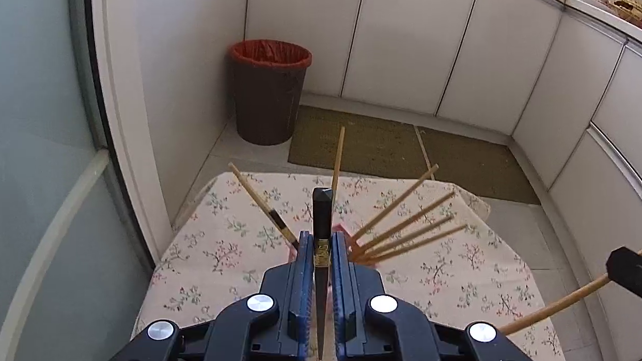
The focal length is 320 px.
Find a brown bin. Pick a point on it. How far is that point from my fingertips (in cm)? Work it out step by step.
Where the fingertips would meet: pixel (323, 247), depth ≈ 13.1 cm
Brown bin: pixel (267, 69), depth ≈ 87.6 cm
Ahead = object depth − fingertip depth = 87.6 − 13.1 = 74.5 cm
Right of the fingertips ≈ -16.0 cm
Down from the fingertips ≈ -30.4 cm
Distance = √(ahead² + right² + down²) = √(74.5² + (-16.0)² + (-30.4)²) = 82.0 cm
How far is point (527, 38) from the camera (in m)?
1.002
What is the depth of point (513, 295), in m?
0.427
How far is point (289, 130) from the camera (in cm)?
109.0
